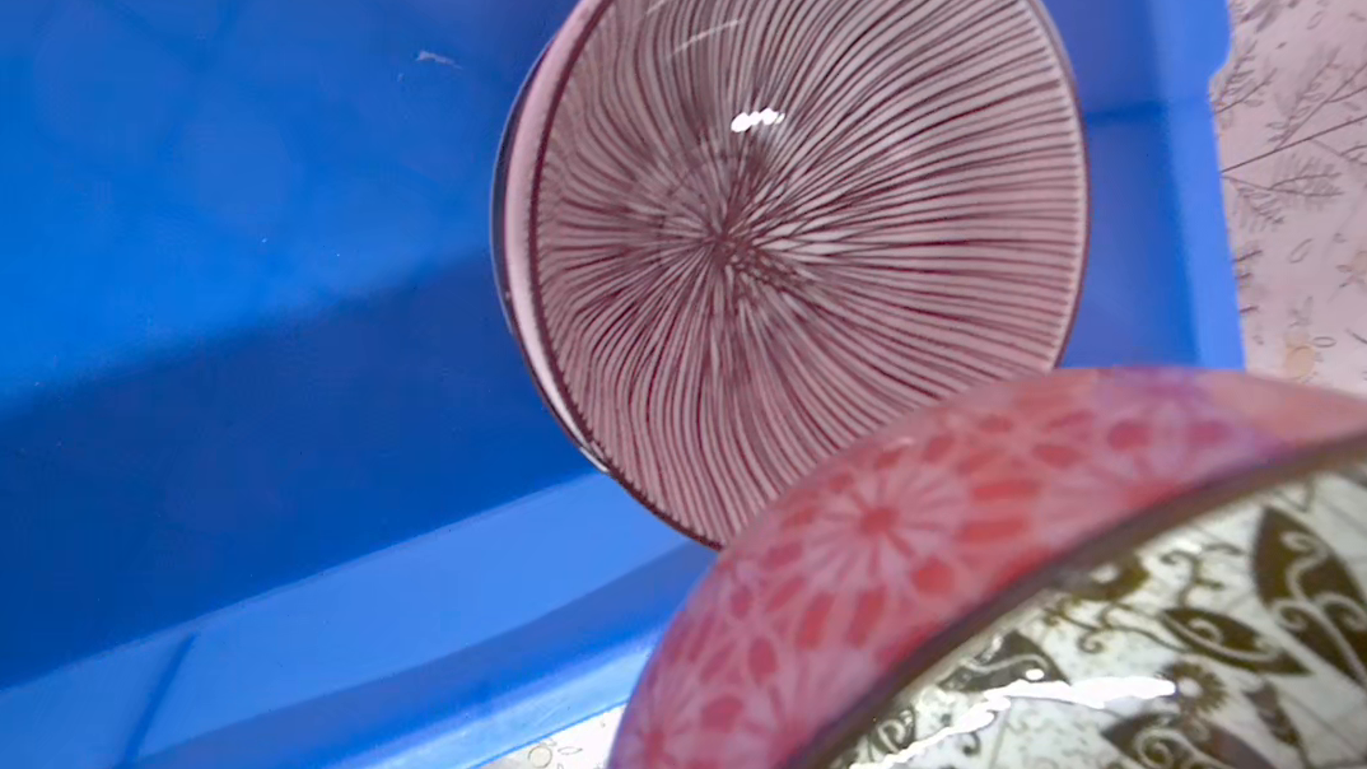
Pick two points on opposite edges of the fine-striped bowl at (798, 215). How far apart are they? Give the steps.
Real size ≈ 11.5 cm
Opposite edges: (513, 330), (1057, 33)
Size in pixels = √((1057 - 513)² + (330 - 33)²) = 620 px
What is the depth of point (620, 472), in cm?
16.4
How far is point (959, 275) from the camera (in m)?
0.19
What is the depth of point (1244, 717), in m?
0.11
